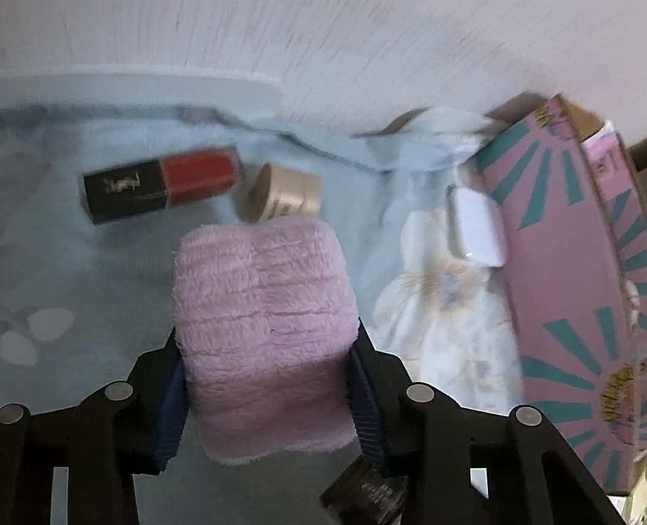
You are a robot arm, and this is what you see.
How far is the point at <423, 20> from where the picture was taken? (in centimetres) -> 16.6 centimetres
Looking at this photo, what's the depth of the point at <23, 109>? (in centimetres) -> 15.0 centimetres
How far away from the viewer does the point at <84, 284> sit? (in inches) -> 6.4 inches
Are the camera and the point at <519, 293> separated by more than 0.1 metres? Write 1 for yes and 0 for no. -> 1
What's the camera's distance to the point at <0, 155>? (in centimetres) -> 14.8 centimetres
